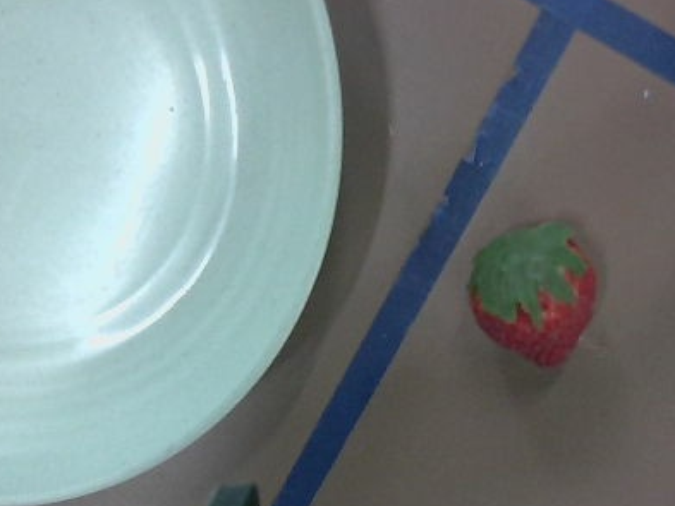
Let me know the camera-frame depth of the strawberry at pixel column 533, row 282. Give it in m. 0.186 m
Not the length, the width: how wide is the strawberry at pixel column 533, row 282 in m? 0.031 m
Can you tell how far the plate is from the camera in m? 0.202 m
